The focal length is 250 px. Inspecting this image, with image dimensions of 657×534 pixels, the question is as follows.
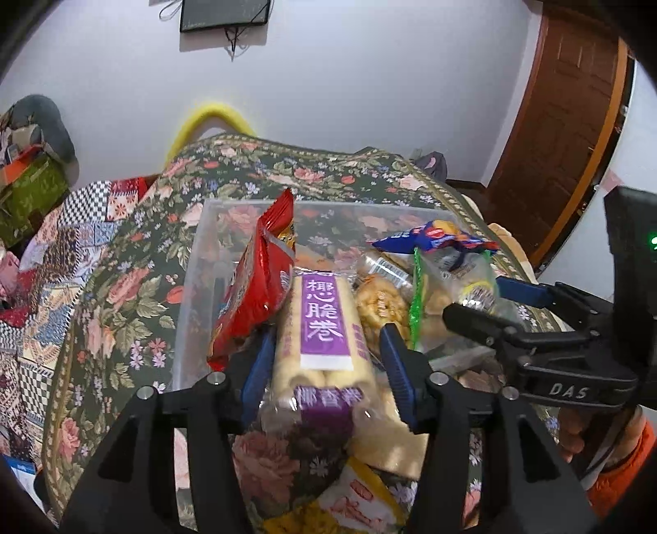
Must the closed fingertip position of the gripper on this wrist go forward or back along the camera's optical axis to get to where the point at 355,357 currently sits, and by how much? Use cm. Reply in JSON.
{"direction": "back", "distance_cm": 2.6}

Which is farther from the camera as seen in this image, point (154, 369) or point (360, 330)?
point (154, 369)

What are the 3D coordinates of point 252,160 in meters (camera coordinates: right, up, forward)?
(-0.148, 0.203, 0.443)

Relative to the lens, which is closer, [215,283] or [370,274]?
[215,283]

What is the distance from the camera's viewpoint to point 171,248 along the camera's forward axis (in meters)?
0.24

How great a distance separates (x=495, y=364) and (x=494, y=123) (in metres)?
2.09

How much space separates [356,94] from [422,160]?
1.852 ft

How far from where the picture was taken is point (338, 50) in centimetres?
91.3

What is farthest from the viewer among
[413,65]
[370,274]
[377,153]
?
[413,65]

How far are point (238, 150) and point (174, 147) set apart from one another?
92.4 centimetres

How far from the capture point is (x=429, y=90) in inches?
46.42

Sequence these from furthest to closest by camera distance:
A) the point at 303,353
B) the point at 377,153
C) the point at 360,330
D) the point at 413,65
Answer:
the point at 413,65 > the point at 377,153 > the point at 360,330 > the point at 303,353

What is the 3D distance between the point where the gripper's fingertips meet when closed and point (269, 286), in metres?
0.04

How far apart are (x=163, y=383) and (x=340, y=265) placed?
8.10 inches

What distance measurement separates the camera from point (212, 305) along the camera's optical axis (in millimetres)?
163

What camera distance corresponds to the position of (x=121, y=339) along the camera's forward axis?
0.16m

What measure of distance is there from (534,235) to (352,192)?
6.014 feet

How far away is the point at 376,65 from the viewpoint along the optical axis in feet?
3.33

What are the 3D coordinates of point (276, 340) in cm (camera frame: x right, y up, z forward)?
(-2.5, -3.6, 11.5)

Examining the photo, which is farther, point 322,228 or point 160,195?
point 160,195

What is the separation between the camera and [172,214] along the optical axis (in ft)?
1.00

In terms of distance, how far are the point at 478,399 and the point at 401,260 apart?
16.9 centimetres

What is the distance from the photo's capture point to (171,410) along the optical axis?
60 millimetres

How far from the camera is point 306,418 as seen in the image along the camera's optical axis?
8.3 cm

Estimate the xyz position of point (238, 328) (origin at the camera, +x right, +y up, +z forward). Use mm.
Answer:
(-45, -31, 116)

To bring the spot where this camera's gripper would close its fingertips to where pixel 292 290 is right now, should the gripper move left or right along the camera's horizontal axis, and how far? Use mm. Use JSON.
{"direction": "left", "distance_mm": 21}

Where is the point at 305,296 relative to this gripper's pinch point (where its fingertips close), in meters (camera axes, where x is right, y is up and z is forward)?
(-0.013, 0.018, 0.008)
